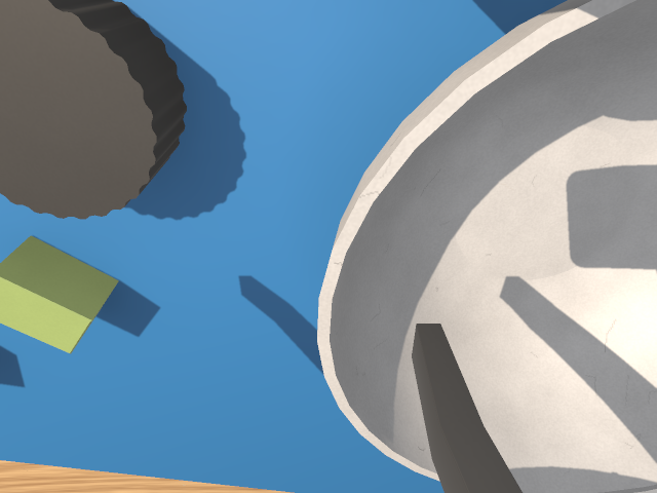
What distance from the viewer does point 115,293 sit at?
0.590 feet

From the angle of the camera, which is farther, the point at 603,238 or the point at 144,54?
the point at 603,238

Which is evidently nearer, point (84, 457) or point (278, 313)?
point (278, 313)

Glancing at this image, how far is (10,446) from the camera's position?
244 millimetres

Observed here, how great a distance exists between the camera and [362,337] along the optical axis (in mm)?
136

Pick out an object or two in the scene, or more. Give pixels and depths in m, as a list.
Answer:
- cap (83,106): 0.109 m
- bowl (515,256): 0.162 m
- block (50,294): 0.153 m

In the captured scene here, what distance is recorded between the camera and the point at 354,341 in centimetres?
13.0

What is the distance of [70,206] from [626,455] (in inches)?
7.77

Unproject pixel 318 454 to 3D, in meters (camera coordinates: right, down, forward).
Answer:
(-0.006, 0.118, 0.245)

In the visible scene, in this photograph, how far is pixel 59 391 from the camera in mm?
216

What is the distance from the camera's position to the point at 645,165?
0.141 meters

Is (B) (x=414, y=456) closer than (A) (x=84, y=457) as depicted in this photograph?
Yes

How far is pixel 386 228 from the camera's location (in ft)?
0.449

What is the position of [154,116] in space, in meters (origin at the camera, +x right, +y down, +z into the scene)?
(-0.045, -0.034, 0.112)

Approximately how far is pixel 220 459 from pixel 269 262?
0.146 m

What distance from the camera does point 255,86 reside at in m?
0.133

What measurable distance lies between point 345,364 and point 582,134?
0.103 m

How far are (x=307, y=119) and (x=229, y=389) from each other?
142 millimetres
